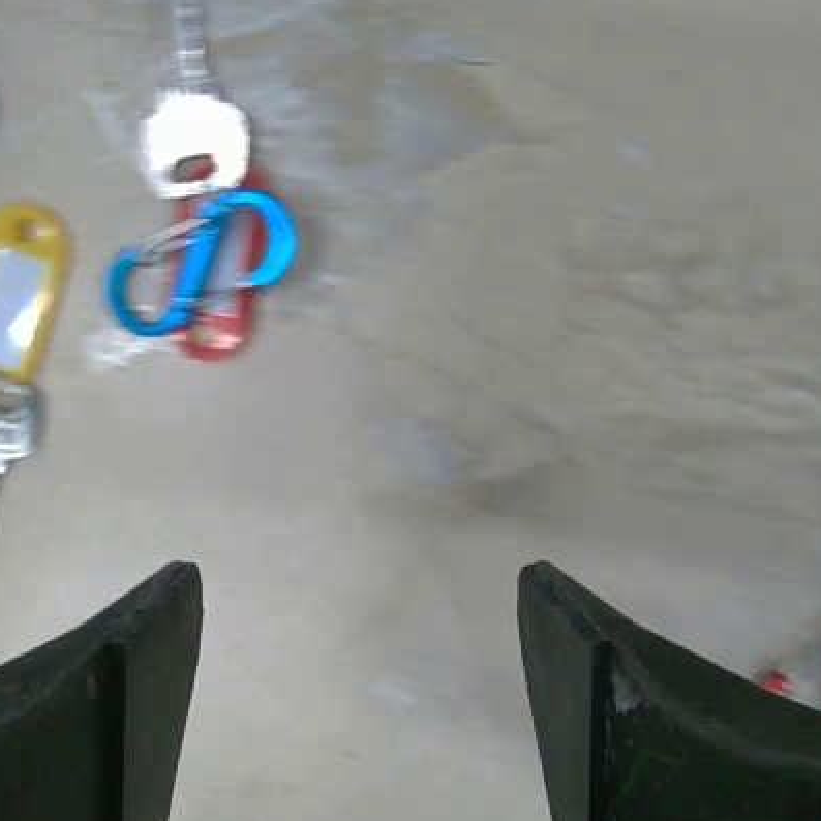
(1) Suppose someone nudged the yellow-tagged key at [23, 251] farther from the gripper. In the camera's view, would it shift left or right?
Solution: left
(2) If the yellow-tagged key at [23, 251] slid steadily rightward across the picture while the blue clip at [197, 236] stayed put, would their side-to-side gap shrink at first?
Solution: yes
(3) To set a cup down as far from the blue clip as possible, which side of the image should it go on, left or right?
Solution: right
